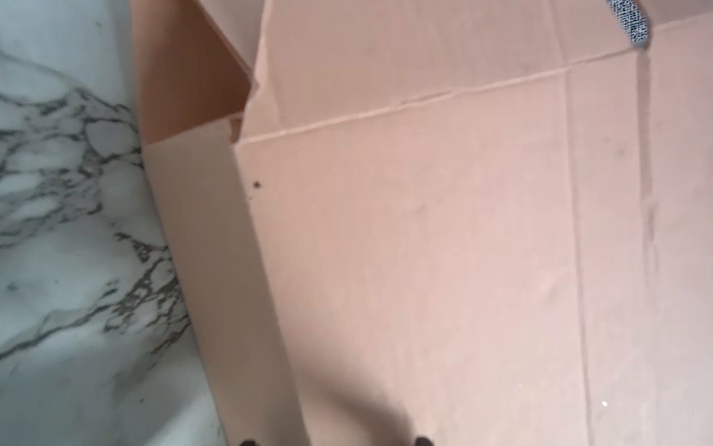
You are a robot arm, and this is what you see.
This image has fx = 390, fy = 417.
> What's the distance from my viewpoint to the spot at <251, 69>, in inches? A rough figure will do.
3 in
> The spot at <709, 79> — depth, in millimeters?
104 mm
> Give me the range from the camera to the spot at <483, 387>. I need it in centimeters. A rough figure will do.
10 cm
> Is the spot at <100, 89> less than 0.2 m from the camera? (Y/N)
Y
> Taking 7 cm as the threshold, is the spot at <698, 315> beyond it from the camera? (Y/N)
Y
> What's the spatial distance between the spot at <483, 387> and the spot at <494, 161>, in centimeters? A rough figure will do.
5 cm
